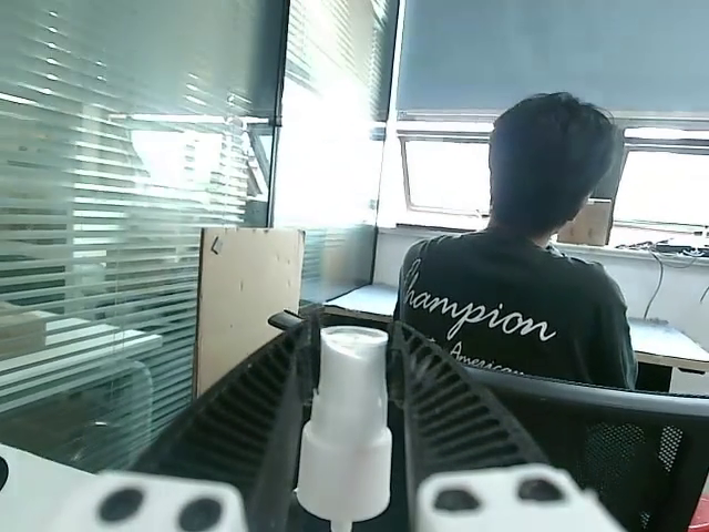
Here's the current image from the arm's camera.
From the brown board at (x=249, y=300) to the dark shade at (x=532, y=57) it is 168 centimetres.
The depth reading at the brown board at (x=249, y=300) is 127 centimetres.
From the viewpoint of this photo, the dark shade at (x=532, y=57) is 217 centimetres away.
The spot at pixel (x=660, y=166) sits 200 centimetres from the camera.
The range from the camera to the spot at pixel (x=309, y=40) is 163 centimetres.
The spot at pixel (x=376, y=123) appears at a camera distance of 220 centimetres.
